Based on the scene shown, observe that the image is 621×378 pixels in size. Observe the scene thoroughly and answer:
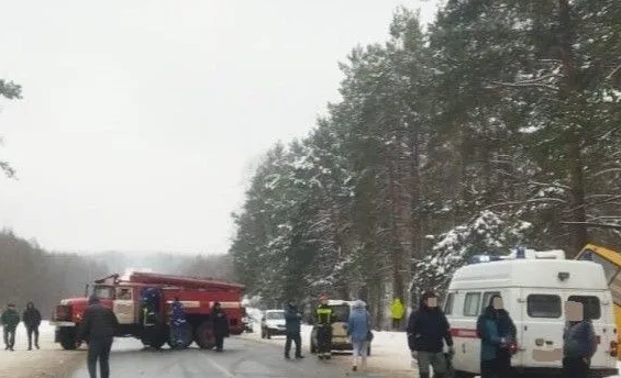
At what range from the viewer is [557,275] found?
51.2ft

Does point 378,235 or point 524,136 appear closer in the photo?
point 524,136

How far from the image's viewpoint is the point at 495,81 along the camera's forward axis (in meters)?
26.8

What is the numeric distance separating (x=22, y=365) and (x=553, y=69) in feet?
56.0

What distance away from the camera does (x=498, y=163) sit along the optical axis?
33887 millimetres

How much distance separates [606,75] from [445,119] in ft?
28.2

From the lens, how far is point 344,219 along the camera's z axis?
214 feet

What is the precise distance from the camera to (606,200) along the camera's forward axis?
87.9 ft

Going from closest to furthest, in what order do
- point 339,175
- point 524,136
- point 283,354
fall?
1. point 524,136
2. point 283,354
3. point 339,175

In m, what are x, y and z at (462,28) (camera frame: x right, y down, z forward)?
(4.52, -4.79, 27.59)

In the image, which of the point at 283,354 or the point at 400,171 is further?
the point at 400,171

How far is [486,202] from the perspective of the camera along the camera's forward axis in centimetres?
2911

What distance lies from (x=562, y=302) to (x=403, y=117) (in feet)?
121

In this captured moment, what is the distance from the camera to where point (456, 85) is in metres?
27.1

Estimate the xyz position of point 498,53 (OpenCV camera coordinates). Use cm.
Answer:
(537, -388, 2649)

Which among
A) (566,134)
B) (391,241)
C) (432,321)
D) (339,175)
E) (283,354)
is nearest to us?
(432,321)

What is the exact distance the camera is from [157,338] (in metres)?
34.1

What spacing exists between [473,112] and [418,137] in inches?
968

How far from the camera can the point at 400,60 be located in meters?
52.3

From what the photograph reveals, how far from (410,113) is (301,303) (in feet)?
72.4

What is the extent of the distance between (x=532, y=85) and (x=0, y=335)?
48498mm

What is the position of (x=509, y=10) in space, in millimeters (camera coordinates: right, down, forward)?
(5636, -5059, 26274)
